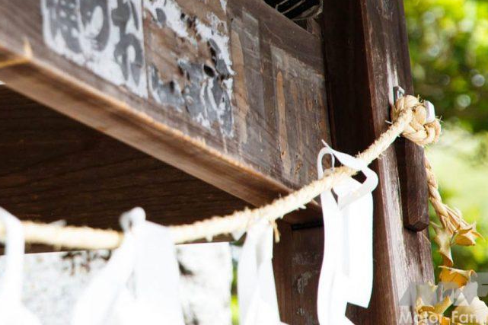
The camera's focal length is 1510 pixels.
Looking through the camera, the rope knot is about 1.7 m away.
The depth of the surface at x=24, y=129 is 1.6 m.
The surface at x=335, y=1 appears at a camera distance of 1.7 m.
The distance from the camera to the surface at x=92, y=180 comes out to 1.6 m.
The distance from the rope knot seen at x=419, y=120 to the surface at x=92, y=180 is 0.4 m.
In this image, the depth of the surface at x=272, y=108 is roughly 1.5 m.
